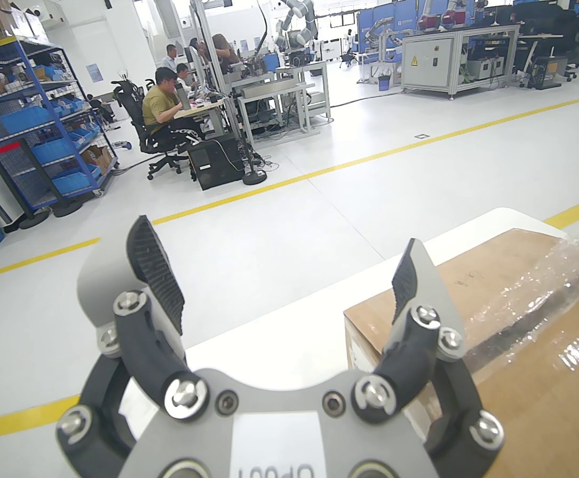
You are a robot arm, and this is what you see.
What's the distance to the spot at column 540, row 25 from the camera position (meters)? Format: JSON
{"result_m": 3.10}
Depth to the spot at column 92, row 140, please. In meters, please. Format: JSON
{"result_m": 2.98}
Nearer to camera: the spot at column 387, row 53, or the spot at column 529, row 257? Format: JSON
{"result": "spot at column 529, row 257"}
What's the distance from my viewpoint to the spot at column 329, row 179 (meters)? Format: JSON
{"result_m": 2.32}
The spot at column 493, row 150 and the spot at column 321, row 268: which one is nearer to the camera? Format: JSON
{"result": "spot at column 321, row 268"}
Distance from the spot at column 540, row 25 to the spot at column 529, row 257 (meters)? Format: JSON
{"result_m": 5.27}
